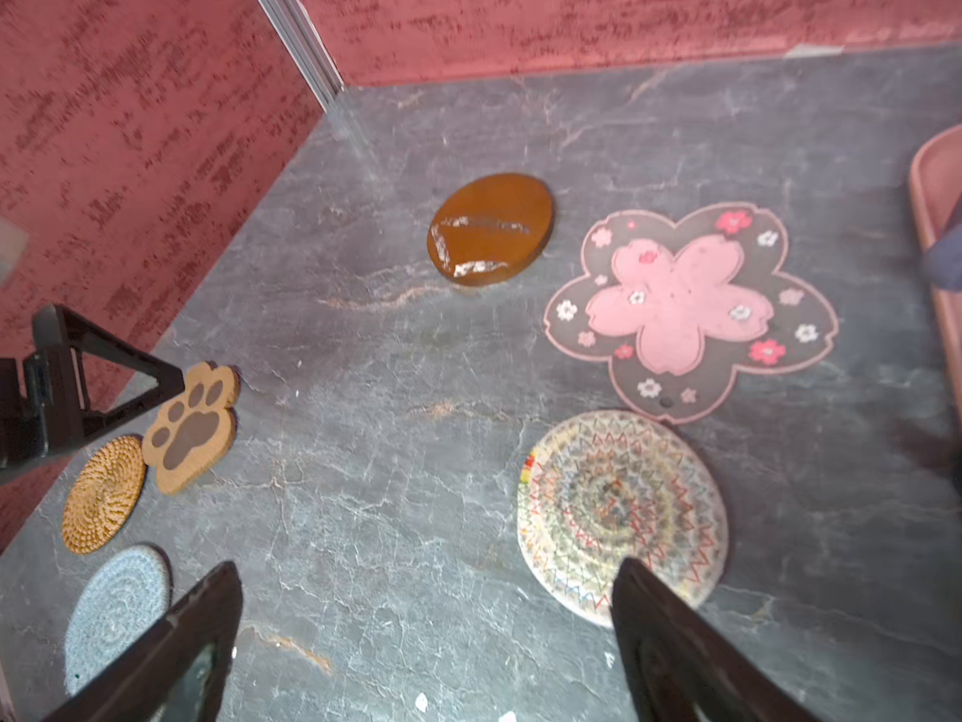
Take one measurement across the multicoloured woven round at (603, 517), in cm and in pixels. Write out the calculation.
True size ~ 10.5 cm
Edge pixels: (518, 537), (718, 492)
Apparent size = sqrt((718 - 518)**2 + (537 - 492)**2) = 205 px
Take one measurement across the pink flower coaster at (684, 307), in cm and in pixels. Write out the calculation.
True size ~ 14.0 cm
Edge pixels: (637, 210), (726, 396)
Apparent size = sqrt((726 - 637)**2 + (396 - 210)**2) = 206 px
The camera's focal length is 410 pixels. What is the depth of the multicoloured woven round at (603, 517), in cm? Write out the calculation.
Distance = focal length * true size / apparent size = 410 * 10.5 / 205 = 21.0 cm
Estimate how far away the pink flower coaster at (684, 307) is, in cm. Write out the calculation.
Distance = focal length * true size / apparent size = 410 * 14.0 / 206 = 27.9 cm
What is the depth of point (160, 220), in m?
0.521
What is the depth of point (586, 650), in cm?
20.7
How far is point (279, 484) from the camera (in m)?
0.332
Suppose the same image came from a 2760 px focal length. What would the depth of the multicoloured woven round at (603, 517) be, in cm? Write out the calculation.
Distance = focal length * true size / apparent size = 2760 * 10.5 / 205 = 141.4 cm
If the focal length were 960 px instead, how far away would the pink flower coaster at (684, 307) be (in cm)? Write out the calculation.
Distance = focal length * true size / apparent size = 960 * 14.0 / 206 = 65.2 cm
